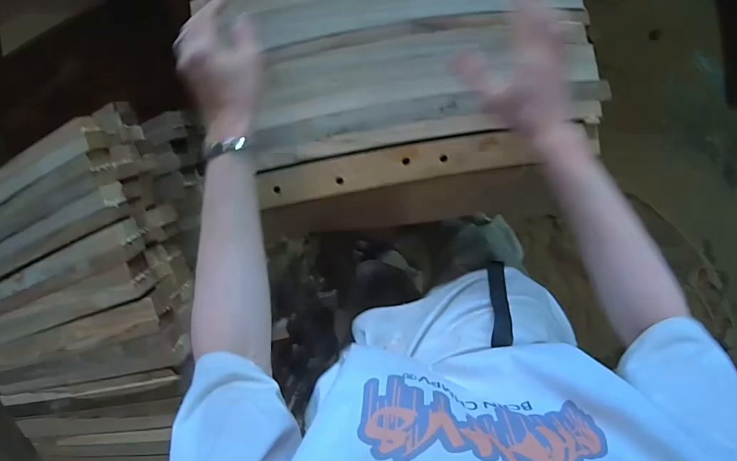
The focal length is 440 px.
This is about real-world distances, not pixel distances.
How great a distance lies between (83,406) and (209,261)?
0.419 metres

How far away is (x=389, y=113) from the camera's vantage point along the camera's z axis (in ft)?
1.583

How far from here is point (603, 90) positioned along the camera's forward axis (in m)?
0.462

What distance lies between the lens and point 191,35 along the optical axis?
14.63 inches

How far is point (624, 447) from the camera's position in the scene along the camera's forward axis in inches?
9.04

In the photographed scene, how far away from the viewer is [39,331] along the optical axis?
0.500 meters

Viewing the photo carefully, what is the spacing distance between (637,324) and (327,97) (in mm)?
401

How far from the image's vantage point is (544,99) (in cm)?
38.0

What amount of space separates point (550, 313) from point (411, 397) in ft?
0.884

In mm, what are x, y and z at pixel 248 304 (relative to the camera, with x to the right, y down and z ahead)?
(-105, 64, 370)

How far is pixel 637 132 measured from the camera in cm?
118.3

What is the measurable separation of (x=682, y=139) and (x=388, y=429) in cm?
148.1

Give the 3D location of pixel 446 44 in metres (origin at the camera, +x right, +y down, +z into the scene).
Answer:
(0.088, -0.214, 0.462)

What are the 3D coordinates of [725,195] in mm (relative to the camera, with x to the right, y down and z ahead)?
(1358, -166, 1252)

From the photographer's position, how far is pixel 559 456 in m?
0.240

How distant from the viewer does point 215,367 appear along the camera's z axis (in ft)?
1.126

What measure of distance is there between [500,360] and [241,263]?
0.251 meters

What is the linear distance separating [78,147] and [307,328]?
25.32 inches
